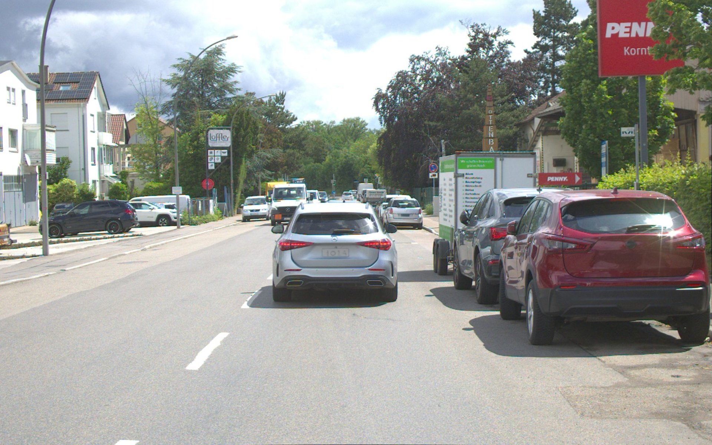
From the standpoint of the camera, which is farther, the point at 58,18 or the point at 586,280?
the point at 58,18

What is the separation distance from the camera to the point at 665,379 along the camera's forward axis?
429 inches

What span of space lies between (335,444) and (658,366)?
14.9 feet

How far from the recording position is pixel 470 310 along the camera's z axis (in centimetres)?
1766

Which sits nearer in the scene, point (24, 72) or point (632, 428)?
point (632, 428)

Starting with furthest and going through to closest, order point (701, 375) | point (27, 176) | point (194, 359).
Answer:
point (27, 176) > point (194, 359) > point (701, 375)

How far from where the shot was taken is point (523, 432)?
8.51 m

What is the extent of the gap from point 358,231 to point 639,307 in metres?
5.76

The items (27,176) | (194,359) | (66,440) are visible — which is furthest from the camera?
(27,176)

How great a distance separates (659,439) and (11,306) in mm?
13507

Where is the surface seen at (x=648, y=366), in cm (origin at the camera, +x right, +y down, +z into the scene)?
(272, 136, 1173)

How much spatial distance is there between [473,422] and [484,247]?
9.49m

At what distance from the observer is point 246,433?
28.0 ft

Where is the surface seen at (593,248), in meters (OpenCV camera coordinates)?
(2.35, 0.30, 12.42)

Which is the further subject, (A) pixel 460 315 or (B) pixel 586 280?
(A) pixel 460 315

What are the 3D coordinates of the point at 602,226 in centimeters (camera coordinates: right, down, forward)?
(247, 8, 1258)

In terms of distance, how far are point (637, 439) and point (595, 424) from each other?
0.60 meters

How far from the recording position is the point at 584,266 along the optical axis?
12.4 metres

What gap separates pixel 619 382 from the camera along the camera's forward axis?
35.7 feet

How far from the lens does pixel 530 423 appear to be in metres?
8.80

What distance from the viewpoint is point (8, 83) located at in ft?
248

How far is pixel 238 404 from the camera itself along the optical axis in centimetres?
973

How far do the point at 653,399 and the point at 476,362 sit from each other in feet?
8.59
